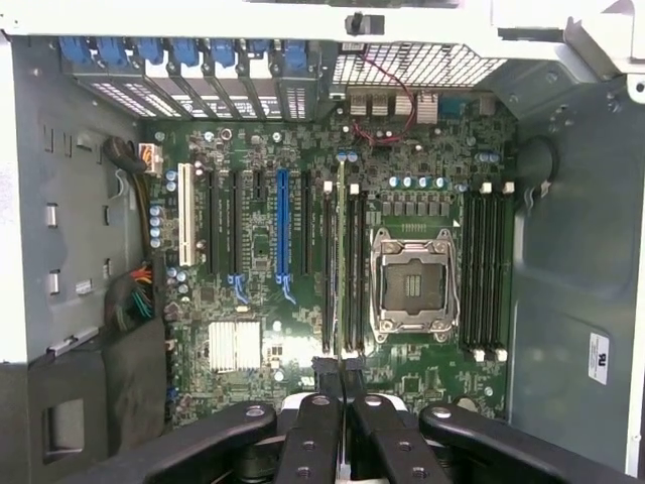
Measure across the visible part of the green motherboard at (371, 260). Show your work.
Actual size ≈ 30.5 cm
Endpoints: (167, 266), (510, 256)
Apparent size = √((510 − 167)² + (266 − 256)²) = 343 px
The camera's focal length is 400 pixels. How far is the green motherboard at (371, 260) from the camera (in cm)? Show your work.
Depth = focal length × actual size / apparent size = 400 × 30.5 / 343 = 35.6 cm
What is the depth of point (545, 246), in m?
0.313
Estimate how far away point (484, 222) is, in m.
0.353
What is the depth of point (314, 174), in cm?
34.6
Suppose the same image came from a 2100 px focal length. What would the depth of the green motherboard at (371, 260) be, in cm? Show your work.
Depth = focal length × actual size / apparent size = 2100 × 30.5 / 343 = 186.7 cm
